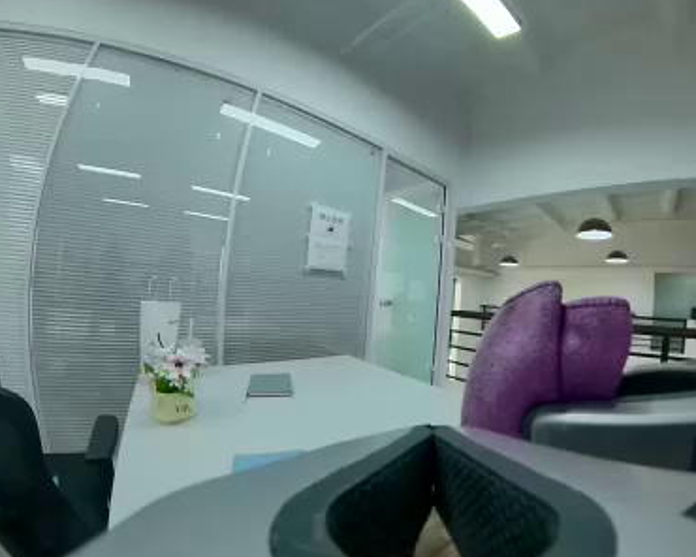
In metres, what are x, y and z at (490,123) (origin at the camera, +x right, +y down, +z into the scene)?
(1.492, -1.781, 2.658)

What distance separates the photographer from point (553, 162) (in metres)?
2.014

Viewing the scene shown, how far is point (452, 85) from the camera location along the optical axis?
9.144 ft

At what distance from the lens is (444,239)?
2.839 metres

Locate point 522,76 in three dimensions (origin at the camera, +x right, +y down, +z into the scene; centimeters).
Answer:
(173.1, -225.7, 228.8)

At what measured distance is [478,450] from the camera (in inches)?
3.05

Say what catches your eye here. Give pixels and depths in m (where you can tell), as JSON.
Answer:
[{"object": "grey notebook", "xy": [268, 386], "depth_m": 1.010}, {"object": "pale blue strip", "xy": [264, 458]}, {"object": "purple cloth", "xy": [553, 354], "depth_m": 0.080}]

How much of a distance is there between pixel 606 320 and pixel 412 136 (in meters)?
2.894

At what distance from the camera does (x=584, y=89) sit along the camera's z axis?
1.722m

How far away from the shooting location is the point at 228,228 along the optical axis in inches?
69.77

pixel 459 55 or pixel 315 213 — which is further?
pixel 459 55

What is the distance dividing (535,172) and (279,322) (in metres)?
2.557

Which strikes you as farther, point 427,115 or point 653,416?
point 427,115

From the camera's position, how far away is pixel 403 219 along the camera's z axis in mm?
2594

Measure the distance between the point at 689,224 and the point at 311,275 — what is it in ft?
18.376

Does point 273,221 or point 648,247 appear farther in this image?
point 648,247

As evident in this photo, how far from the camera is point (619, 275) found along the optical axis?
11.126 feet

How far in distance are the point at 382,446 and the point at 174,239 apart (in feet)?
6.110
